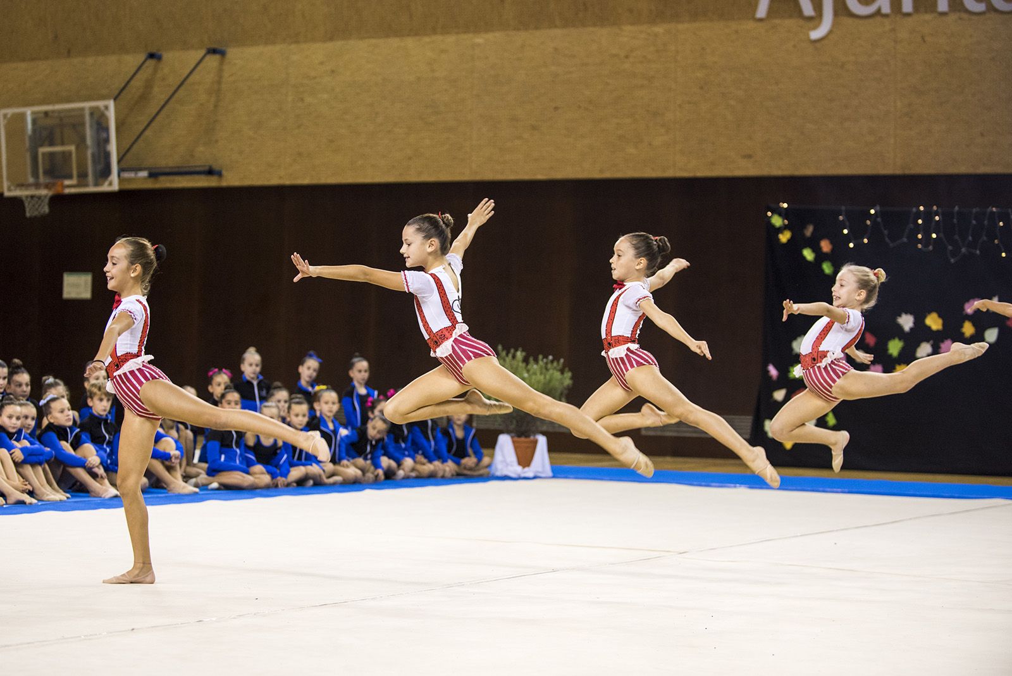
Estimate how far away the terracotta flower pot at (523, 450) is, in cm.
1343.0
